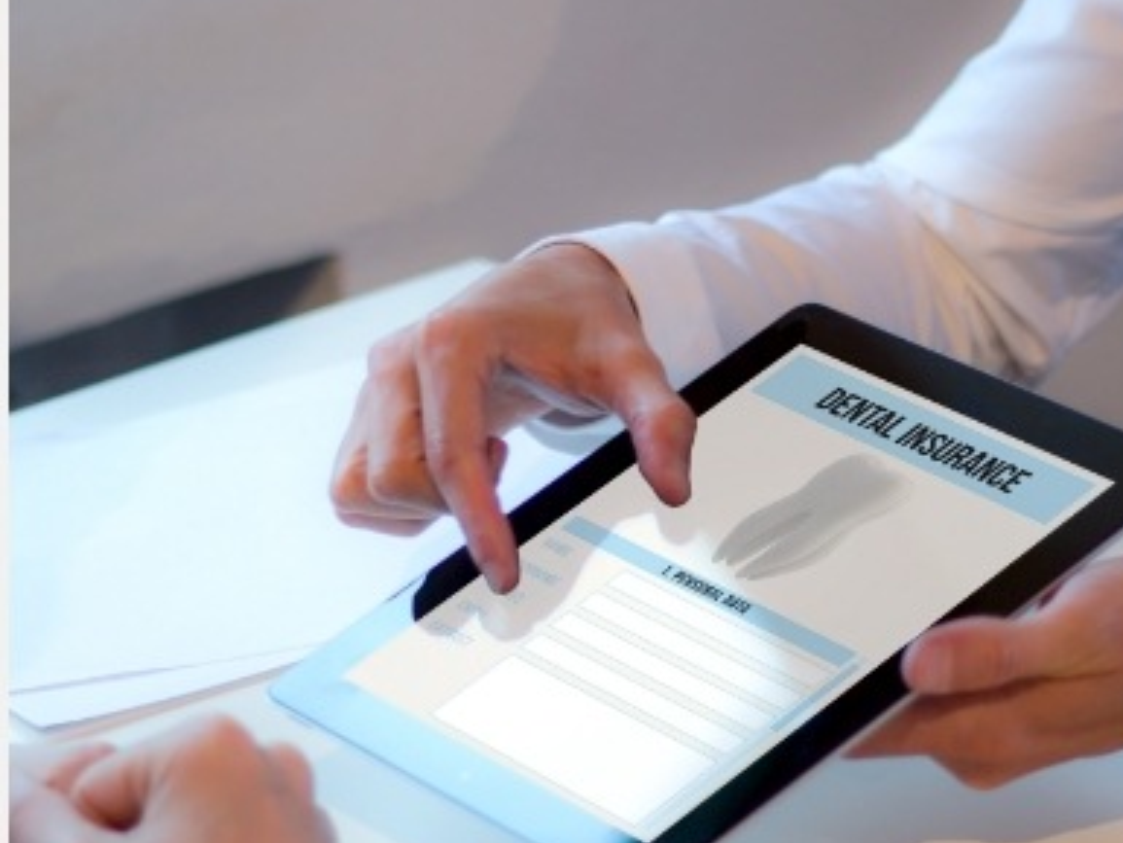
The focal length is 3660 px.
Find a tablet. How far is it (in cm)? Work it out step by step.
Position in the image: (727, 596)
Edges: (386, 762), (1095, 421)
Size in pixels = √((1095 − 386)² + (762 − 421)²) = 787 px
True size ≈ 21.8 cm
Depth = focal length × true size / size in pixels = 3660 × 21.8 / 787 = 101.4 cm
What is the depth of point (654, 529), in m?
1.042
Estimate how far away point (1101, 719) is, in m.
1.035
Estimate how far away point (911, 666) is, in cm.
97.9
